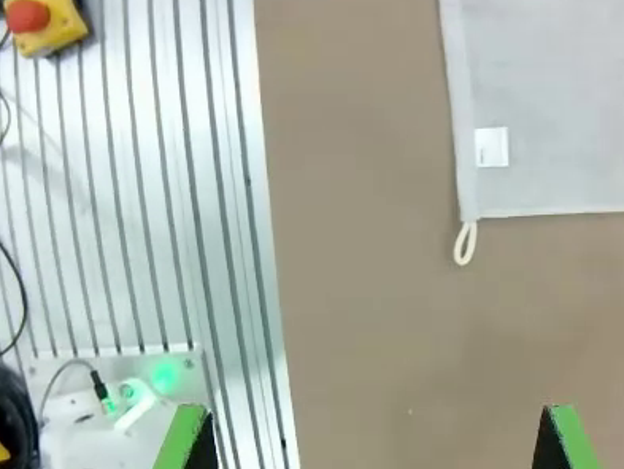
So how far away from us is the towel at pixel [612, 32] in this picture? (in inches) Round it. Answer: 17 in
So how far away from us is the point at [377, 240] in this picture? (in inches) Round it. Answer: 18 in
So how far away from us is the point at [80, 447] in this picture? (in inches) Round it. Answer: 22 in
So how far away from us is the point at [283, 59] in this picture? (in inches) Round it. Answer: 18 in
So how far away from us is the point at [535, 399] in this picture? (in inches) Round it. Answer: 18 in
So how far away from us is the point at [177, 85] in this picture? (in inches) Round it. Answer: 24 in
